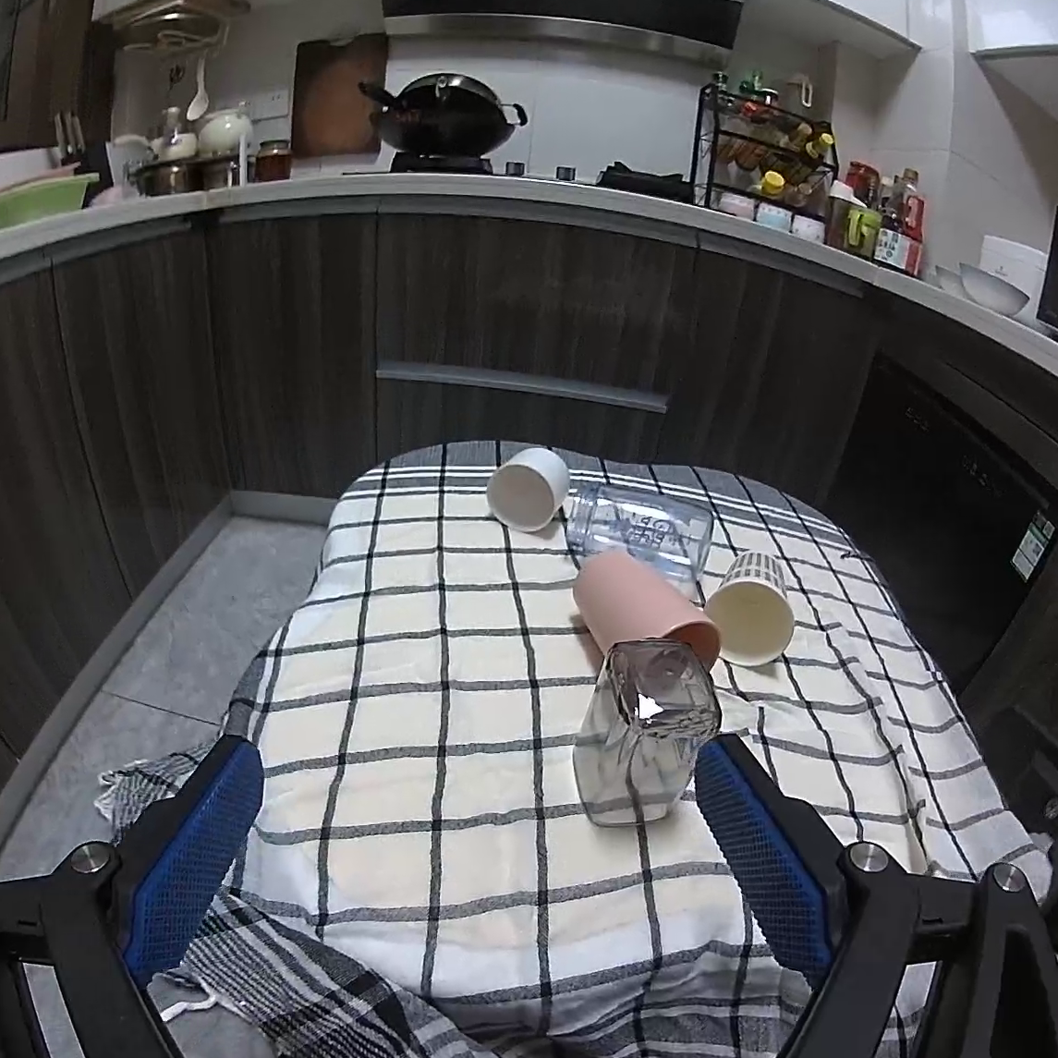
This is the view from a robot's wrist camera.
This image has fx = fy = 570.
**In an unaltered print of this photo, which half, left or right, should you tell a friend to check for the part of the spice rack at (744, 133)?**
Right

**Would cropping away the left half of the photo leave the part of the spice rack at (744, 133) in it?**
Yes

